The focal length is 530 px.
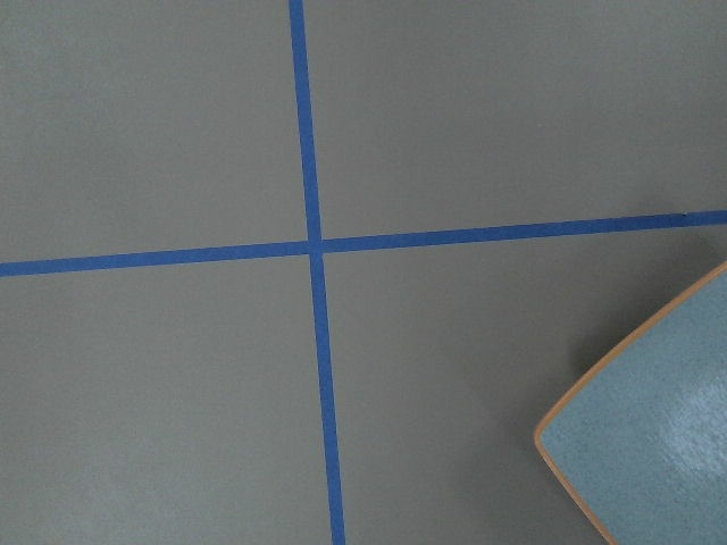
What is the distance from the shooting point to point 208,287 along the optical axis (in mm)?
390

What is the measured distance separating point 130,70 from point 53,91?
0.192ft

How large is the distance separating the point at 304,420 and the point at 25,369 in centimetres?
21.4

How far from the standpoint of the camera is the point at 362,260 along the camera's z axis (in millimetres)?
388

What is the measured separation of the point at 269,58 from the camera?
1.246 ft

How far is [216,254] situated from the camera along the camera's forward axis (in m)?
0.389

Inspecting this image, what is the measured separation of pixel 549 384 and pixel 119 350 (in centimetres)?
32.0

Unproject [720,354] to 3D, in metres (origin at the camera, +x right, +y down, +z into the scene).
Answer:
(0.227, 0.051, 0.334)

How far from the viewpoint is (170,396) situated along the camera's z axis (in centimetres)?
39.5

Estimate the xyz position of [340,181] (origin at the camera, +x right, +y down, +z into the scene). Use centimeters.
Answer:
(-1.7, -6.8, 38.4)

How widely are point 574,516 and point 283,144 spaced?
35.2 centimetres

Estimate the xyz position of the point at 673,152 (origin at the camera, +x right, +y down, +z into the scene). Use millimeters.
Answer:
(223, -88, 378)

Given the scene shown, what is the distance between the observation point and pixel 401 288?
0.388m

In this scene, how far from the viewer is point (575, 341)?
1.272 feet

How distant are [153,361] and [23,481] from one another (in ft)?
0.457

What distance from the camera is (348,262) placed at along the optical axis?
1.272ft

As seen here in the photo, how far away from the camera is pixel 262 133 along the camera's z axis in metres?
0.383

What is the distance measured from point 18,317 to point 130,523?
0.178 m
